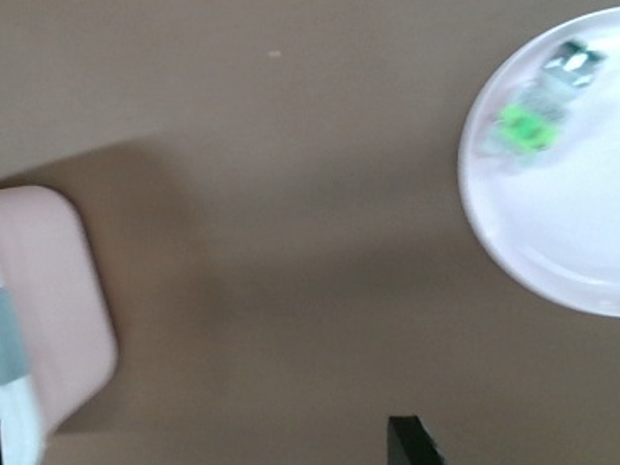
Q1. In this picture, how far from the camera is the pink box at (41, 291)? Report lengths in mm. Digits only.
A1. 489

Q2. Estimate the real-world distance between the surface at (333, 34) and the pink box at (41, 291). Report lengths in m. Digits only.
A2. 0.292

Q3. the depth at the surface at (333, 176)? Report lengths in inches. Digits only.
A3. 19.0

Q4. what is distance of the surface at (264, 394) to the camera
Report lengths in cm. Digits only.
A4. 54.6

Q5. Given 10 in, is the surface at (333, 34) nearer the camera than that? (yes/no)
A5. No.

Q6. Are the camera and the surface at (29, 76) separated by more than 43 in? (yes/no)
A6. No.

